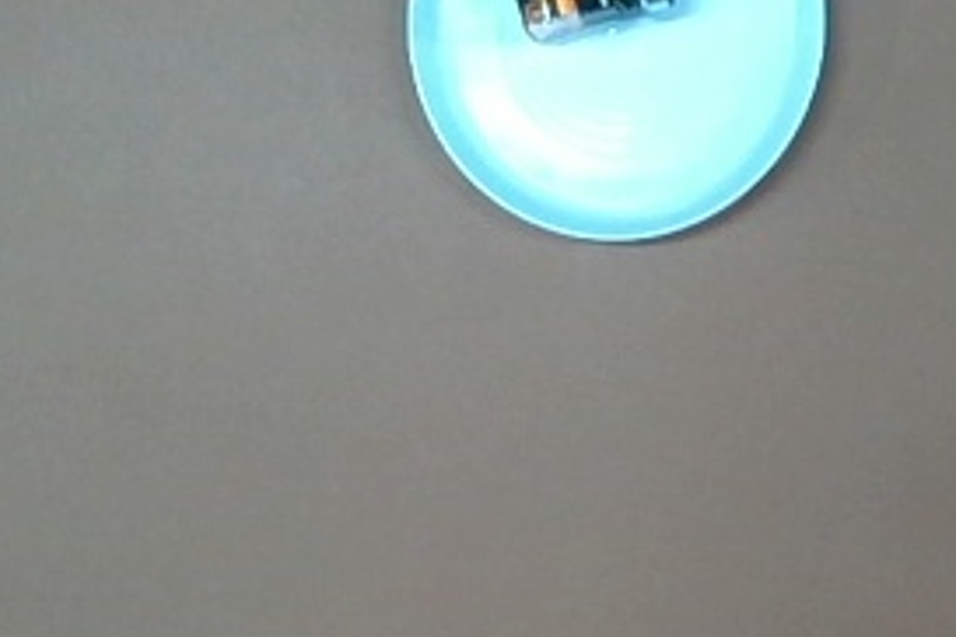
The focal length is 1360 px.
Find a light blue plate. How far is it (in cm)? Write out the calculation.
Pixel: (628, 131)
Endpoints: (407, 22), (824, 22)
Span in the image = 824 - 407 = 417 px
Actual span ≈ 18.5 cm
Depth = focal length · actual span / span in the image = 1360 · 18.5 / 417 = 60.3 cm
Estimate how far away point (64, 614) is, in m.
0.684
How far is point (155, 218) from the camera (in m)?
0.646
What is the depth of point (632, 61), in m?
0.612
